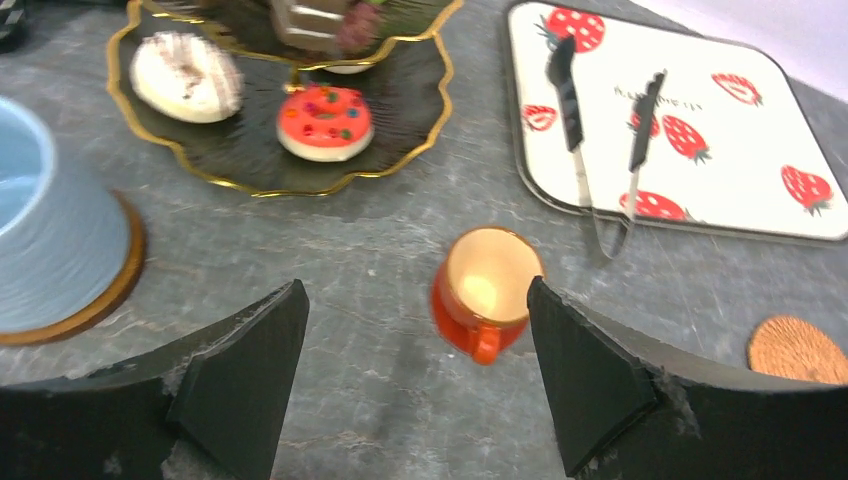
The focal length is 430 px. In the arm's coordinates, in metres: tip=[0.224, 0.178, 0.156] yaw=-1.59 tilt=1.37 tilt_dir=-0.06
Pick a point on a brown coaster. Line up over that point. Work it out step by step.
Brown coaster: pixel (793, 352)
Going straight down, the gripper lands at: (375, 371)
Offset right in the picture: about 0.338 m
Offset up in the picture: about 0.025 m
Picture right, in the arm's axes = (cos(yaw), sin(yaw)) = (cos(-1.59), sin(-1.59)) = (-0.019, -1.000)
Picture up, in the arm's axes = (-sin(yaw), cos(yaw)) = (1.000, -0.019)
Move = offset right * picture right + offset up * picture up = 0.338 * (-0.019, -1.000) + 0.025 * (1.000, -0.019) = (0.019, -0.338) m
New position = tip + move = (0.224, 0.178) + (0.019, -0.338) = (0.243, -0.160) m
Distance to move = sqrt(0.019^2 + (-0.338)^2) = 0.339 m
Already lined up (within 0.02 m)? 0.339 >= 0.02, so no
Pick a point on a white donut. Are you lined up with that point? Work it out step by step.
White donut: pixel (186, 82)
Going straight down, the gripper lands at: (375, 371)
Offset right in the picture: about -0.140 m
Offset up in the picture: about 0.174 m
Picture right, in the arm's axes = (cos(yaw), sin(yaw)) = (cos(-1.59), sin(-1.59)) = (-0.019, -1.000)
Picture up, in the arm's axes = (-sin(yaw), cos(yaw)) = (1.000, -0.019)
Move = offset right * picture right + offset up * picture up = -0.140 * (-0.019, -1.000) + 0.174 * (1.000, -0.019) = (0.177, 0.137) m
New position = tip + move = (0.224, 0.178) + (0.177, 0.137) = (0.401, 0.315) m
Distance to move = sqrt(0.177^2 + 0.137^2) = 0.224 m
Lined up (within 0.02 m)? 0.224 >= 0.02, so no
